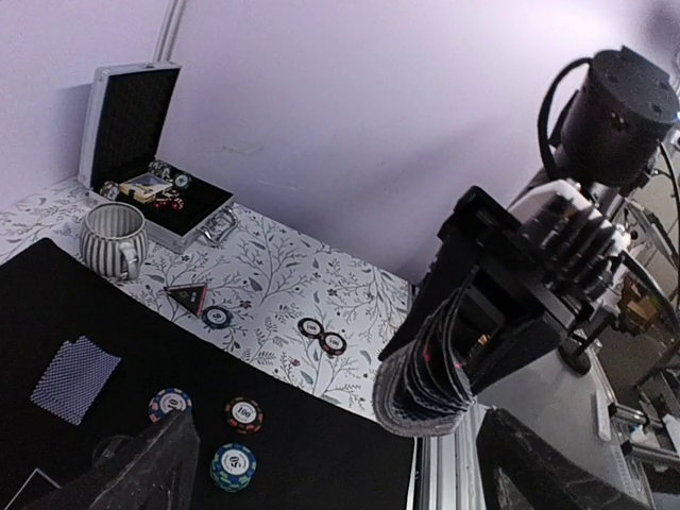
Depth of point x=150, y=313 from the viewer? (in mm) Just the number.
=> 420
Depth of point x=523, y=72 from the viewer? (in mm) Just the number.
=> 575
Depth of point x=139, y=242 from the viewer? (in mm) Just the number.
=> 428
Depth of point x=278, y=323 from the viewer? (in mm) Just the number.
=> 505
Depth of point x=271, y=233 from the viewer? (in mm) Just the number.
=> 695
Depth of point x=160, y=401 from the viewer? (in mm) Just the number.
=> 318
